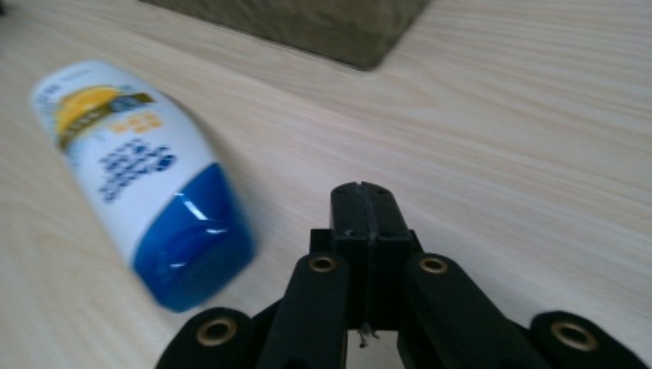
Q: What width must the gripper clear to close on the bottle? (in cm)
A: 5.4 cm
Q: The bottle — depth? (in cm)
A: 14.0 cm
